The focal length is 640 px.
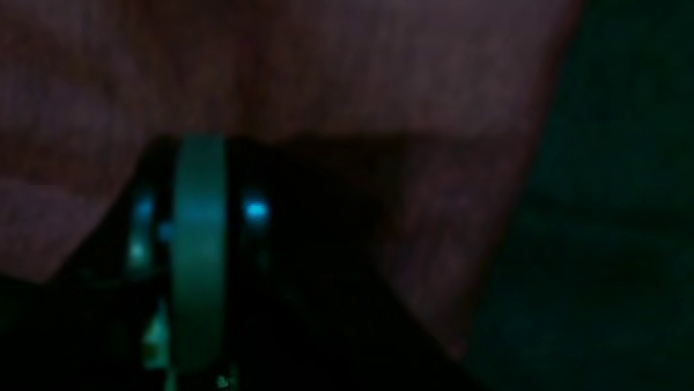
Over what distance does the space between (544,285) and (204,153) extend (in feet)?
0.23

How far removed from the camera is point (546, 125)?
0.12 m

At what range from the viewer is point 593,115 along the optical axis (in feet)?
0.40

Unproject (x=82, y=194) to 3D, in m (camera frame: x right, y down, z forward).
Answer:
(-0.059, 0.000, 0.134)

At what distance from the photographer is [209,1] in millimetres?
119

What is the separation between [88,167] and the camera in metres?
0.13

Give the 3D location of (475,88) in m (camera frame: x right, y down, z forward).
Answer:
(0.021, -0.018, 0.117)

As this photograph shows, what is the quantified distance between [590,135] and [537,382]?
4.9cm

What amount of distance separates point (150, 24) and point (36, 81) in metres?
0.03

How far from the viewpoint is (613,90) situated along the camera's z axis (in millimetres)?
119

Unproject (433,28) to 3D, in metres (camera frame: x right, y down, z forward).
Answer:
(0.014, -0.028, 0.114)

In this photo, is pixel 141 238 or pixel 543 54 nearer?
pixel 141 238

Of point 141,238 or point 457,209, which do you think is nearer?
point 141,238

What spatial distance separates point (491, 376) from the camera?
0.14 metres

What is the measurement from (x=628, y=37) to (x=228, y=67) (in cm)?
6.8

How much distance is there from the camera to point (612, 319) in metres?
0.13

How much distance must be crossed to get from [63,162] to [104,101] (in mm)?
18

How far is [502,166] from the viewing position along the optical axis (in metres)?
0.12

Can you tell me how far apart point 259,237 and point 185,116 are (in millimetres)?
51

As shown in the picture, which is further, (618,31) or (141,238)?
(618,31)

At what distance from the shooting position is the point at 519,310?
0.13 metres
